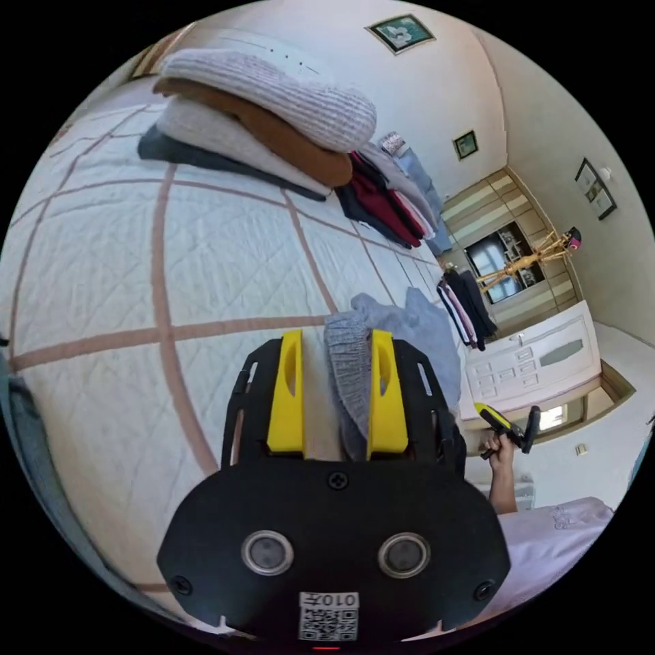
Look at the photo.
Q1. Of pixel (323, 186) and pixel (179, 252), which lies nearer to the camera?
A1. pixel (179, 252)

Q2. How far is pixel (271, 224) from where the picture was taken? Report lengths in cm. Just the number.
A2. 27.6

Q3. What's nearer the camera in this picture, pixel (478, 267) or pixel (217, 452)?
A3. pixel (217, 452)

